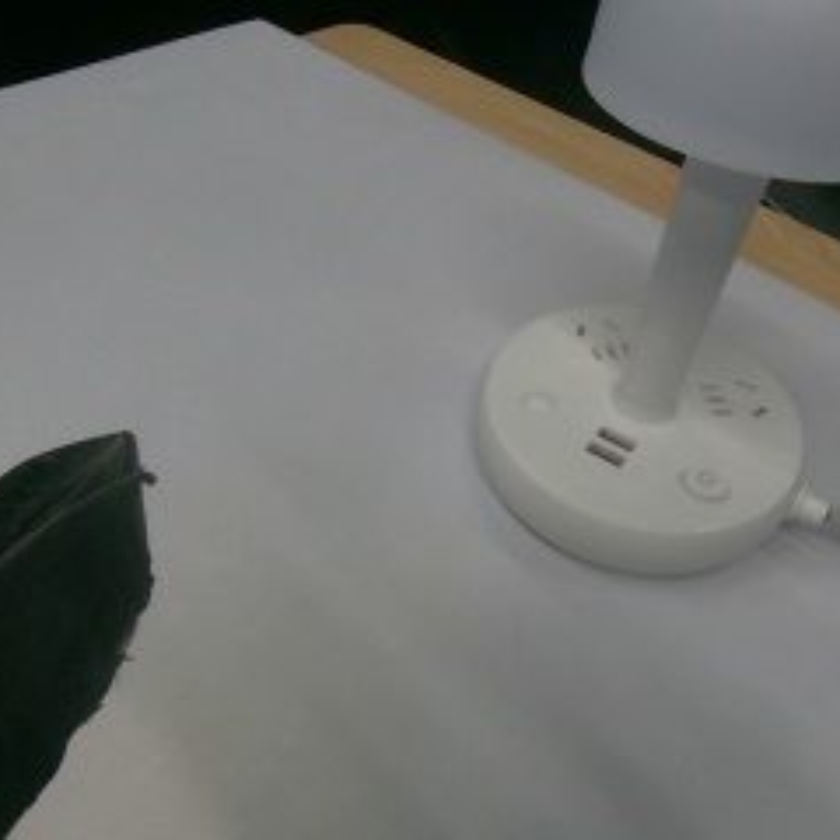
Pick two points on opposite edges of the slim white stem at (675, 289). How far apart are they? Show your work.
Physical span ≈ 1.9 cm
Edges: (652, 280), (711, 303)
Apparent span = √((711 − 652)² + (303 − 280)²) = 63 px
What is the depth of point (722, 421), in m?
0.27
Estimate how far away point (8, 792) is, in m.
0.06
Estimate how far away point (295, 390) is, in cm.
31.0
